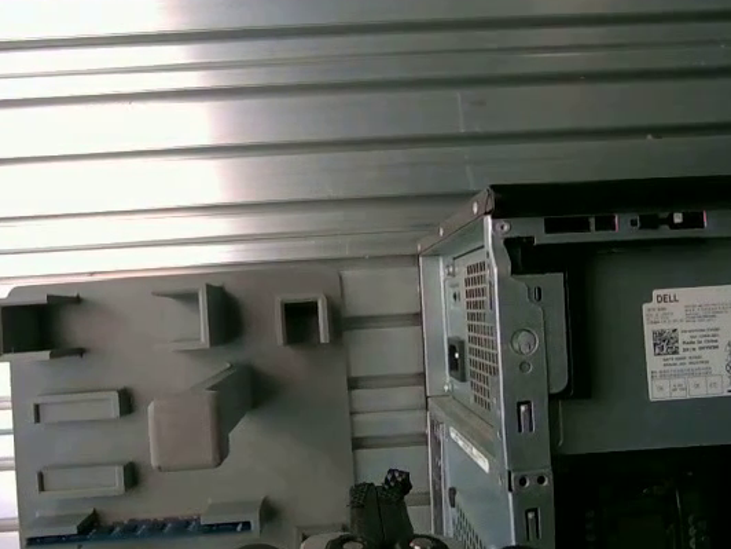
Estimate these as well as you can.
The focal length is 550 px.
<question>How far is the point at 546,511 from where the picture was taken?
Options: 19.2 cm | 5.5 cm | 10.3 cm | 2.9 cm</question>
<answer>19.2 cm</answer>
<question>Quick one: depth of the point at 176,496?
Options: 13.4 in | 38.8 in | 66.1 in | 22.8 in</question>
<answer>13.4 in</answer>
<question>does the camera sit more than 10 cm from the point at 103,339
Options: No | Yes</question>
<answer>Yes</answer>
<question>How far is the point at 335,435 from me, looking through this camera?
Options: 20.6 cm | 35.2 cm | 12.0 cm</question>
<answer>35.2 cm</answer>
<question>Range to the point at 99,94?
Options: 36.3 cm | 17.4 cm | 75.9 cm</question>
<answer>36.3 cm</answer>
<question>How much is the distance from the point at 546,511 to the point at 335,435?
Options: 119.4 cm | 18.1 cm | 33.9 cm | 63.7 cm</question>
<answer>18.1 cm</answer>
